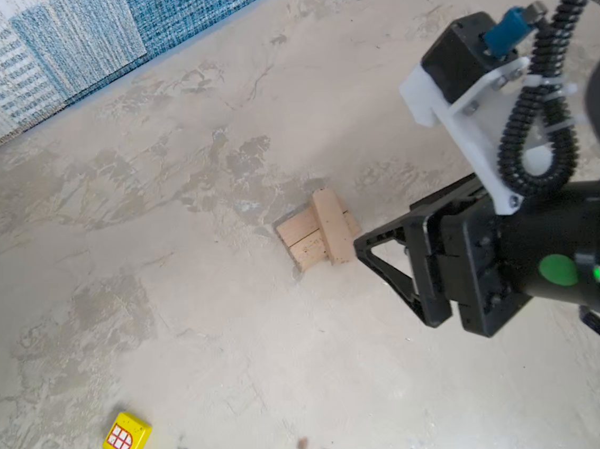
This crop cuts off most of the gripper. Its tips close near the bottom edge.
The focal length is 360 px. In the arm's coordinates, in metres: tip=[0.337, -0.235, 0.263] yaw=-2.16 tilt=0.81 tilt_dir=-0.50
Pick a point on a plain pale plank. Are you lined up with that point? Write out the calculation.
Plain pale plank: pixel (338, 239)
Going straight down, the gripper lands at: (273, 389)
Error right in the image ≈ 0.068 m
Error up in the image ≈ 0.129 m
Image right, in the arm's axes = (cos(yaw), sin(yaw)) = (cos(-2.16), sin(-2.16)) = (-0.556, -0.831)
Image up, in the arm's axes = (-sin(yaw), cos(yaw)) = (0.831, -0.556)
Move = error right × image right + error up × image up = 0.068 × (-0.556, -0.831) + 0.129 × (0.831, -0.556) = (0.069, -0.128) m
Target = tip + move = (0.337, -0.235) + (0.069, -0.128) = (0.406, -0.363) m
Distance to move = √(0.069² + (-0.128)²) = 0.145 m
Lined up (within 0.02 m)? 0.145 ≥ 0.02, so no
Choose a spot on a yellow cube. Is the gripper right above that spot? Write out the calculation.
Yellow cube: pixel (130, 431)
Going straight down, the gripper lands at: (273, 389)
Error right in the image ≈ -0.124 m
Error up in the image ≈ -0.030 m
Image right, in the arm's axes = (cos(yaw), sin(yaw)) = (cos(-2.16), sin(-2.16)) = (-0.556, -0.831)
Image up, in the arm's axes = (-sin(yaw), cos(yaw)) = (0.831, -0.556)
Move = error right × image right + error up × image up = -0.124 × (-0.556, -0.831) + (-0.030) × (0.831, -0.556) = (0.044, 0.120) m
Target = tip + move = (0.337, -0.235) + (0.044, 0.120) = (0.381, -0.115) m
Distance to move = √(0.044² + 0.120²) = 0.128 m
Lined up (within 0.02 m)? 0.128 ≥ 0.02, so no
